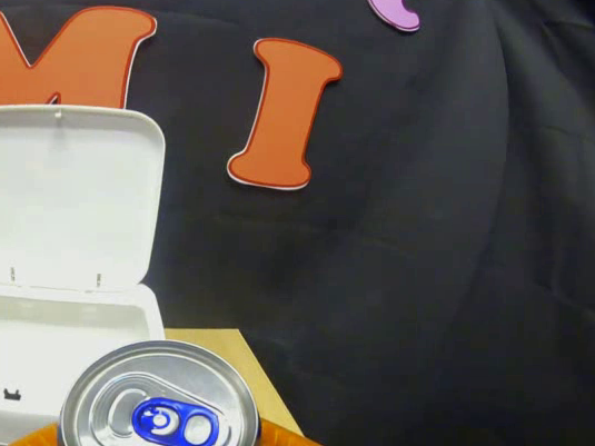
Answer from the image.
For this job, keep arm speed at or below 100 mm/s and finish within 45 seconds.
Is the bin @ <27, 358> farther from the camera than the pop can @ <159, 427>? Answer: Yes
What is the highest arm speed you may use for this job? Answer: 100 mm/s
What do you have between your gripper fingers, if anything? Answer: A drink can with a blue pull tab is between my orange fingers.
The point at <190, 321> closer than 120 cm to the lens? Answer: Yes
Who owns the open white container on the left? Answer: I can't tell from the photo who owns the white container.
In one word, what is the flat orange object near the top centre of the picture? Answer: Letter
